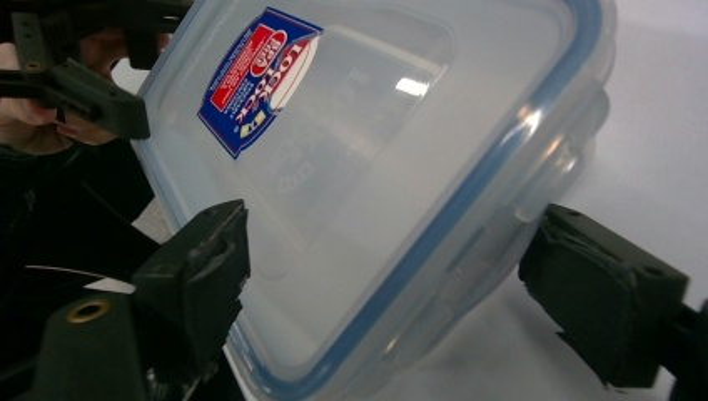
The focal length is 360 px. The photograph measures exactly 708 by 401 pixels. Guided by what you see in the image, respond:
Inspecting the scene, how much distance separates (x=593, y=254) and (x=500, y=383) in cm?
7.7

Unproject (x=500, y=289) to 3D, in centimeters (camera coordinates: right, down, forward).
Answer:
(5.4, 3.3, 13.3)

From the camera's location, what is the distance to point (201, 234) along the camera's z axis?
0.258 ft

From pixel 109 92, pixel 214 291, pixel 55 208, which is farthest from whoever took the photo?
pixel 55 208

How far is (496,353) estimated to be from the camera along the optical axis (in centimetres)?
12.6

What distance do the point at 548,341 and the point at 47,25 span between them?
27.2 centimetres

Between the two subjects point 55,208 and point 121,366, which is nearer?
point 121,366

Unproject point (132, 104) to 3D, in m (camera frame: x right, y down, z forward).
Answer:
(-0.100, -0.043, 0.164)

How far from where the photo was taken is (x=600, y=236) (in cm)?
7.1

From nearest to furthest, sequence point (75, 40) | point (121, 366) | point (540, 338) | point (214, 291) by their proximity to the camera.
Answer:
point (121, 366)
point (214, 291)
point (540, 338)
point (75, 40)

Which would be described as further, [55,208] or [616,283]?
[55,208]

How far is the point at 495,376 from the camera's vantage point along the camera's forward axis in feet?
0.41

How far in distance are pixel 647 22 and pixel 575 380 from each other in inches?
5.25

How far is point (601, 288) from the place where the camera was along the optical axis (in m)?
0.06

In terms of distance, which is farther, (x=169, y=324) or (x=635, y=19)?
(x=635, y=19)

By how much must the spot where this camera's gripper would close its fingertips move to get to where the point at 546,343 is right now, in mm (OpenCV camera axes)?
(55, 41, 7)

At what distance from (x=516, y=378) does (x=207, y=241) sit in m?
0.11

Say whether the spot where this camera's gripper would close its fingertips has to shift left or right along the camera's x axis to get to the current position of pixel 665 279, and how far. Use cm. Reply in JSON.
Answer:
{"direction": "right", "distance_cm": 4.1}

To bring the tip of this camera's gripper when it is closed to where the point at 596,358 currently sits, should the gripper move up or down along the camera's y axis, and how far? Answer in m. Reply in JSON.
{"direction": "down", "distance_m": 0.023}

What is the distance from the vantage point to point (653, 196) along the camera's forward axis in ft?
0.39

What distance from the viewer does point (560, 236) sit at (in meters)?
0.08

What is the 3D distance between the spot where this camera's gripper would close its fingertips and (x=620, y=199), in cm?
8.3

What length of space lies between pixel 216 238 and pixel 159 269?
0.048 ft

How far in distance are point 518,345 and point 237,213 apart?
0.338ft

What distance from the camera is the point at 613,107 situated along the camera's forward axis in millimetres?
133

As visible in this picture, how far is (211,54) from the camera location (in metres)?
0.20

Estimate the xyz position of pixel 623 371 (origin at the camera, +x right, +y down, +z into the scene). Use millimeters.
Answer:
(47, 30, 62)
